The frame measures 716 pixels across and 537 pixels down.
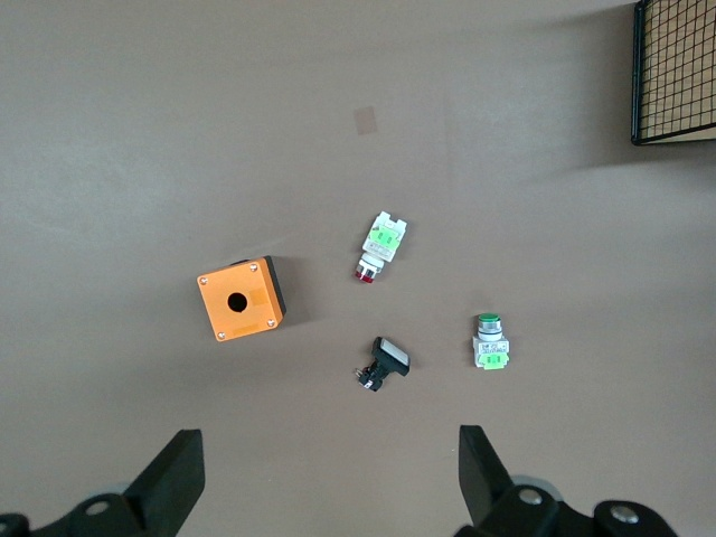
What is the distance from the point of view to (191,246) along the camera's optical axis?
0.528 meters

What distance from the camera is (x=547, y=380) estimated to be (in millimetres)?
561

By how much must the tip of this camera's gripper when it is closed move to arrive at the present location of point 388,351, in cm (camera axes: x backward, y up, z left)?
(-35.7, -3.2, -4.3)

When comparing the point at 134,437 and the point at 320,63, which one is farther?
the point at 134,437

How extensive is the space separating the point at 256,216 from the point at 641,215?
0.469 metres

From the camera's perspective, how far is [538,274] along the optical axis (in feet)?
1.762

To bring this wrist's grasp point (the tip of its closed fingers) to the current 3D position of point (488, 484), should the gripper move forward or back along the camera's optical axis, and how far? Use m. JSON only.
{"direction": "back", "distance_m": 0.049}

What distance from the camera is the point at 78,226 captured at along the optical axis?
52.3cm

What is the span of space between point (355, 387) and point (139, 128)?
410 millimetres

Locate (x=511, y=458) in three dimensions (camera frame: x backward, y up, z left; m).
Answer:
(-0.580, -0.249, -0.202)

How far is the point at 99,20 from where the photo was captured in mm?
485

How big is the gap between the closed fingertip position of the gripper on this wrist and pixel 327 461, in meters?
0.456

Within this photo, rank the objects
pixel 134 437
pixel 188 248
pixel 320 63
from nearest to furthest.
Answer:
pixel 320 63 → pixel 188 248 → pixel 134 437

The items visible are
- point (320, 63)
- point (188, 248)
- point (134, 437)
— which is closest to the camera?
point (320, 63)

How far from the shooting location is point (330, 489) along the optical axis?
585mm

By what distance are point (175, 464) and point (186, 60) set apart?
495 millimetres

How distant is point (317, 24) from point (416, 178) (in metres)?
0.207

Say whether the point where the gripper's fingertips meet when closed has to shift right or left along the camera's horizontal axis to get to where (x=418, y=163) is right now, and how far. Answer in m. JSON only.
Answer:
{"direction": "right", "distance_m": 0.078}

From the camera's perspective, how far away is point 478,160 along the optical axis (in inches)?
20.25

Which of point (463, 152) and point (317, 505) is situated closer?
point (463, 152)

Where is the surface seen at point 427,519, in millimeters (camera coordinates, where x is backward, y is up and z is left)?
(-594, -340, -92)

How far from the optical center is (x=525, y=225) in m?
0.527

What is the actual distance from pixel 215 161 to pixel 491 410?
467 mm

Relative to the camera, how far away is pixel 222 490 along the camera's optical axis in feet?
1.917

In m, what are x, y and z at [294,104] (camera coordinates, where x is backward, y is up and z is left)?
(-0.502, 0.196, 0.077)

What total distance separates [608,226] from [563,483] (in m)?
0.351

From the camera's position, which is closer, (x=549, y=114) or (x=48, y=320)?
(x=549, y=114)
